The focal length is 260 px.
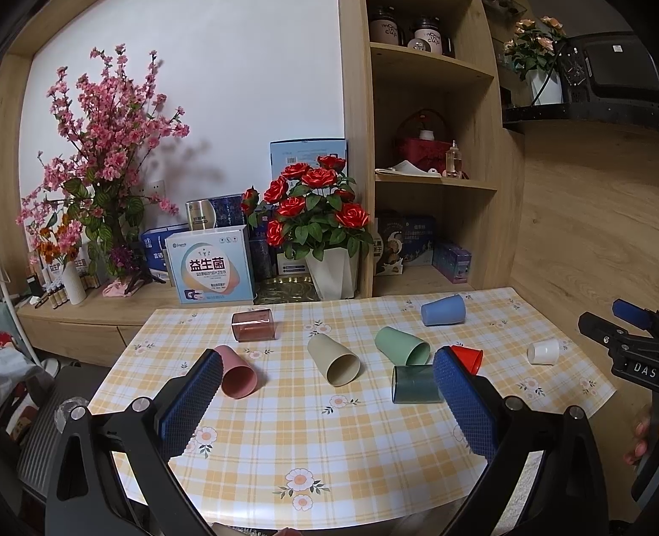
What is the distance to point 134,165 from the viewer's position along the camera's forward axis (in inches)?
31.95

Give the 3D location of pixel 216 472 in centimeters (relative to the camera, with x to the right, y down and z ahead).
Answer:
(-16.7, 30.1, 27.0)

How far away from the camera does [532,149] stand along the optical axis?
0.580m

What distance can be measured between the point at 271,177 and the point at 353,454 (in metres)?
0.936

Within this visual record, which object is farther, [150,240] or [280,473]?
[150,240]

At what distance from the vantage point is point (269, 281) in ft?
3.112

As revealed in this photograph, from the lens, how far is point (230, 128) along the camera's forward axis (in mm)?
869

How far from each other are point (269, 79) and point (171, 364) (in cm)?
101.7

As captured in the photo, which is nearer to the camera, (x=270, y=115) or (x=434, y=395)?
(x=434, y=395)

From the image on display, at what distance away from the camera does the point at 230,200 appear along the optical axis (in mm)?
808

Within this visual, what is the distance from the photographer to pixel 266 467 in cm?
29.1

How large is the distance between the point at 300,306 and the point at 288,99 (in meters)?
0.770

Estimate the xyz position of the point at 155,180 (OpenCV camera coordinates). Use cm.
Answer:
(-75.1, -38.4, 90.2)

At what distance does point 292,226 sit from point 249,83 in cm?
68.4

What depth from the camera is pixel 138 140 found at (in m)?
0.609

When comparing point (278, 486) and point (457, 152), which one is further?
point (457, 152)

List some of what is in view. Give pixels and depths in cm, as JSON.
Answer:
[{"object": "small white cup", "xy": [543, 351], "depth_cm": 40.9}]

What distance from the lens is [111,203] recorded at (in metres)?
0.753
